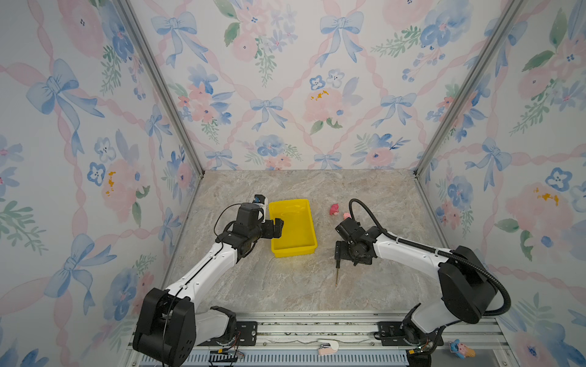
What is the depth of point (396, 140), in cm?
111.4
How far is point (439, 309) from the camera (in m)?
0.54
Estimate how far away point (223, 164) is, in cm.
122.3
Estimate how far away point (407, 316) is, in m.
0.66
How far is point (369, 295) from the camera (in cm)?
83.9
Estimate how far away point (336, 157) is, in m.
1.19
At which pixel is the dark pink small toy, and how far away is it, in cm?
(334, 210), 103.0 cm
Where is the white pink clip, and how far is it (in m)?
(327, 346), 0.717 m
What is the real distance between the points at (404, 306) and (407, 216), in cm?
40.6
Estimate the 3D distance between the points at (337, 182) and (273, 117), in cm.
45.1
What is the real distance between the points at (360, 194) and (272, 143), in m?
0.51
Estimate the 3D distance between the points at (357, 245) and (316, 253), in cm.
30.7
